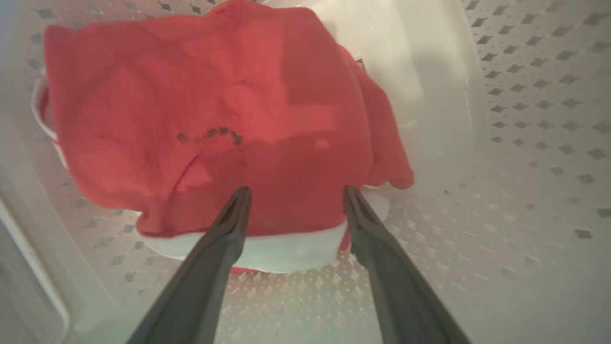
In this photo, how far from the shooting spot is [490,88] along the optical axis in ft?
0.50

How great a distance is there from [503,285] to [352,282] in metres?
0.09

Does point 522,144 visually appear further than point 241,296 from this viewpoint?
No

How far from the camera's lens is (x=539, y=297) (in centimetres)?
10.9

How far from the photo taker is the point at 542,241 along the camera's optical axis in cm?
12.4

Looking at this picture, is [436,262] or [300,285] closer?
[436,262]

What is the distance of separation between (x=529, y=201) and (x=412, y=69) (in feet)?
0.42

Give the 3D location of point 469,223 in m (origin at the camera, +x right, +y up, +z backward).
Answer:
(0.118, -0.042, -0.166)

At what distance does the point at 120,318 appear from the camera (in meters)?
0.14

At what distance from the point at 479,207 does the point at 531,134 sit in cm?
6.0

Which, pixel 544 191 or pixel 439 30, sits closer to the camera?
pixel 544 191

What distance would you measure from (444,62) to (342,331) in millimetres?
206

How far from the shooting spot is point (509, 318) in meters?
0.11

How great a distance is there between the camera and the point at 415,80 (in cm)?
20.2

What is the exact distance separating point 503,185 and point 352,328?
5.48 inches

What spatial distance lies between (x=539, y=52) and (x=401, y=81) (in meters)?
0.10

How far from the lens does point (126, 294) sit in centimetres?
14.7

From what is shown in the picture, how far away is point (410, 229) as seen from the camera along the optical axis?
0.19m

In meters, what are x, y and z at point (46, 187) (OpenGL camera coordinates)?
(-0.144, -0.013, -0.124)

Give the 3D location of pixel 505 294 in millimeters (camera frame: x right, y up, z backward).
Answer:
(107, -69, -120)

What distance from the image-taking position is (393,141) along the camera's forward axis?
16.7 cm
